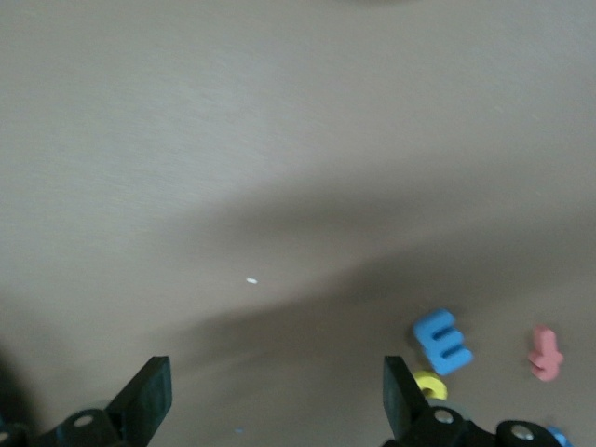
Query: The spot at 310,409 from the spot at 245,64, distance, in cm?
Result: 20.4 centimetres.
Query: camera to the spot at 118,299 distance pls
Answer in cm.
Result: 20.3 centimetres.
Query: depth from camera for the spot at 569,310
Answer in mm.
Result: 226 millimetres.
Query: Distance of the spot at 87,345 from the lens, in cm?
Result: 20.5 centimetres.
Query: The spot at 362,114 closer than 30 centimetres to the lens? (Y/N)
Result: Y.
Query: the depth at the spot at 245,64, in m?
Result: 0.191 metres.
